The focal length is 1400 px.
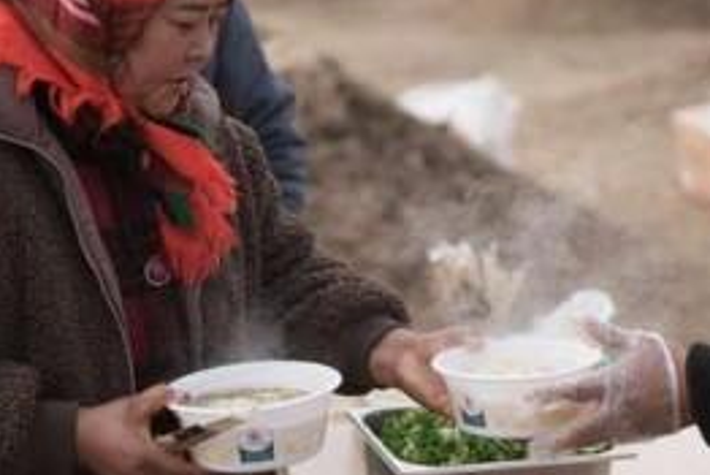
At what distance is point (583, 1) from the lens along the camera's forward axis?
1970 cm

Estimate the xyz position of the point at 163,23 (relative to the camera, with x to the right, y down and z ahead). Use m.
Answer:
(-0.25, -0.27, 1.78)

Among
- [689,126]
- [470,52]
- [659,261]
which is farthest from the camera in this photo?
[470,52]

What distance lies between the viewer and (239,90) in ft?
11.3

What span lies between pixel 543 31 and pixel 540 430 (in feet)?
58.1

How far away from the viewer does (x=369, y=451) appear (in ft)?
7.89

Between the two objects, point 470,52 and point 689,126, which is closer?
point 689,126

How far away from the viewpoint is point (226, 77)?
3437mm

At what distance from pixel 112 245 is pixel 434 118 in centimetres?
779

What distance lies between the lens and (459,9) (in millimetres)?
20421

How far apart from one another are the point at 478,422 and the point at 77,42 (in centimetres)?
71

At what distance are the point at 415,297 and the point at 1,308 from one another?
5.09 metres

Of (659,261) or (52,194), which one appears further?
(659,261)

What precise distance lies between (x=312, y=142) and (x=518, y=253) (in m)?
2.42

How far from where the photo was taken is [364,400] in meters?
2.82

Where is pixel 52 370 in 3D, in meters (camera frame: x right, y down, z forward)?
(-0.37, 0.16, 1.75)

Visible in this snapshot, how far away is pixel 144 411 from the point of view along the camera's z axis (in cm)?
168

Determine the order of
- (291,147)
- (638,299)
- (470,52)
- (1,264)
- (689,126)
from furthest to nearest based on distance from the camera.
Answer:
(470,52) > (689,126) > (638,299) > (291,147) > (1,264)

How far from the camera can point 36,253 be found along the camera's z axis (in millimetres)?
1714

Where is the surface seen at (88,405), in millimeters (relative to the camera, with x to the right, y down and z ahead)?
(-331, 207, 1767)

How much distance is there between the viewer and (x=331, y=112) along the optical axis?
8175 mm

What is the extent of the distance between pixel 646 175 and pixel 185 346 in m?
8.23
